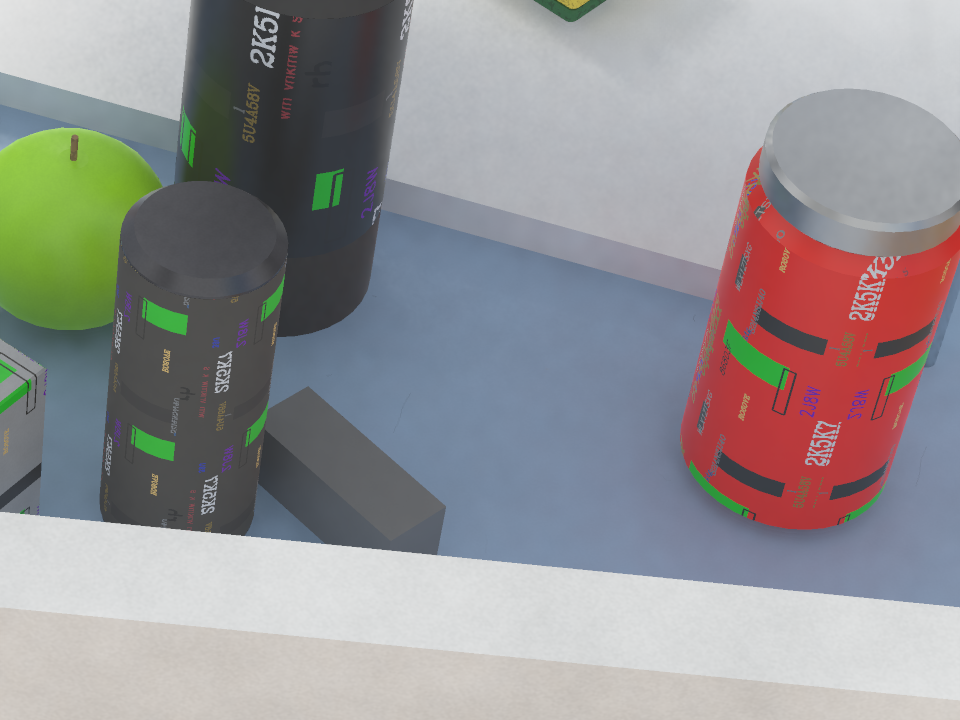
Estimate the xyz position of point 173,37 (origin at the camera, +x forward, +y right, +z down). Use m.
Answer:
(1.273, -0.120, -0.126)

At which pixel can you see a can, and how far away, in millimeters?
[191,358], 1030 millimeters

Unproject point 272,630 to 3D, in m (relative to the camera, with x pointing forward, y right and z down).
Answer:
(0.517, -0.033, 0.043)

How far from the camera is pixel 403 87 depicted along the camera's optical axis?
1.270 meters

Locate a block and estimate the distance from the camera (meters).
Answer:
(344, 481), 1.104 meters

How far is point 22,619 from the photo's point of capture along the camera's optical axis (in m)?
0.515

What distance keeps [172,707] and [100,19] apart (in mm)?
775

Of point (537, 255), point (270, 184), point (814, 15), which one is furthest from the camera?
point (814, 15)

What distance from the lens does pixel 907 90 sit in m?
1.311

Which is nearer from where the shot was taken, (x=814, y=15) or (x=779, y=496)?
(x=779, y=496)

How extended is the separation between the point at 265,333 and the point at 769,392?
181 mm

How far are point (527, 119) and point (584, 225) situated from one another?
0.061 metres

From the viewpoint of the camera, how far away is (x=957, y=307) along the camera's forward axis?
1.248 m

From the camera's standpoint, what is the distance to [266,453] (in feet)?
3.682

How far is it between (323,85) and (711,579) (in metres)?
0.218

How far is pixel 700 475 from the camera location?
1.153m

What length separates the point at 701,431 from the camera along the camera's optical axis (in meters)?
1.144

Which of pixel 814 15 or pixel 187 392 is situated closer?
pixel 187 392

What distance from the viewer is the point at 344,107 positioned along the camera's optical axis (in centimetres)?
111.4
